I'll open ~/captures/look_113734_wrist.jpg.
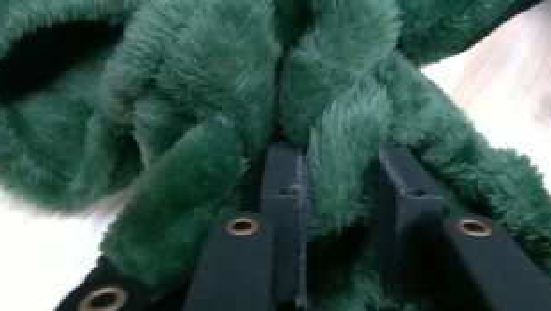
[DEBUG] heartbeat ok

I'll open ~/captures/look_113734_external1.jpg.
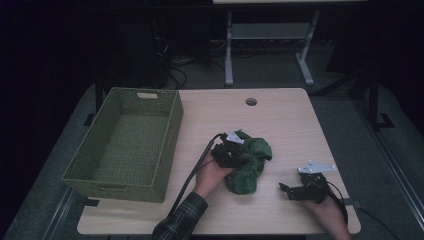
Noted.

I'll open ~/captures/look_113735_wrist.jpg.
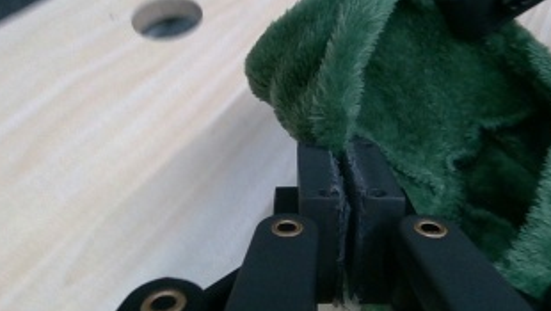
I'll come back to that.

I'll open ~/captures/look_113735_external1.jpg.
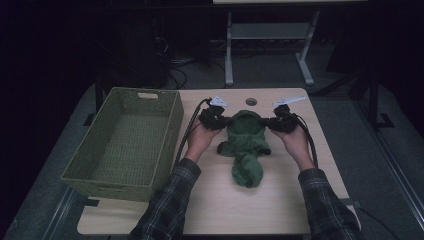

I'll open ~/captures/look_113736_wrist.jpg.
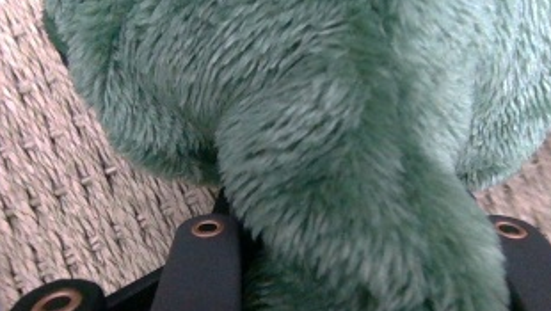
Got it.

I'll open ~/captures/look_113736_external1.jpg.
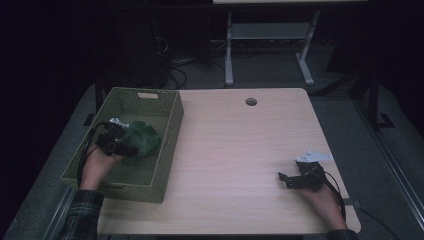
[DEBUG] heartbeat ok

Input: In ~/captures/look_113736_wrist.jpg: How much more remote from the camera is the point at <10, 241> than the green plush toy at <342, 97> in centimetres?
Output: 9.9 cm
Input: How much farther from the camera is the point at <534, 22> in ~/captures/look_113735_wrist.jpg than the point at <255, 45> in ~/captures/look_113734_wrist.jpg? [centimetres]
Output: 19.1 cm
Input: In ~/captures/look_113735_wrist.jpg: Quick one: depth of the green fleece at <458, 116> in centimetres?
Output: 15.0 cm
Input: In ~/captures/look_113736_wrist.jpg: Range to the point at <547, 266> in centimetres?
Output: 6.3 cm
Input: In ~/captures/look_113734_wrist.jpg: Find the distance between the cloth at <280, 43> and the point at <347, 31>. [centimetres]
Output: 1.7 cm
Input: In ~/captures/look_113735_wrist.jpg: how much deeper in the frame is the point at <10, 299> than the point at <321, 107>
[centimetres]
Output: 8.1 cm
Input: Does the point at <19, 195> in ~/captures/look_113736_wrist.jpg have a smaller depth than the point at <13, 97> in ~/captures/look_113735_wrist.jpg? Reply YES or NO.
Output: YES
